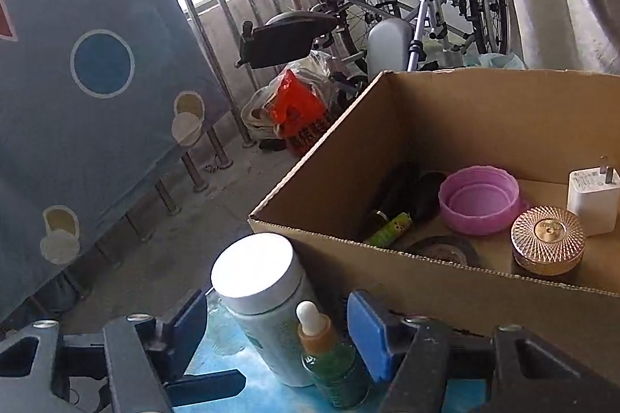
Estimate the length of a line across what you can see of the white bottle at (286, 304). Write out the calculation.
Real size ≈ 4.9 cm
Edge pixels: (243, 331), (311, 289)
Apparent size = √((311 - 243)² + (331 - 289)²) = 80 px
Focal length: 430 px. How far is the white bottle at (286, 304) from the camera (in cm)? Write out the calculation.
Distance = focal length × real size / apparent size = 430 × 4.9 / 80 = 26.3 cm
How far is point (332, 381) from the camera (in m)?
0.241
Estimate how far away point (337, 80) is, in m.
1.560
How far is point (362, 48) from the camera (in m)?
1.639
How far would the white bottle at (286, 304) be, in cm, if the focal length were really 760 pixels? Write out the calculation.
Distance = focal length × real size / apparent size = 760 × 4.9 / 80 = 46.6 cm
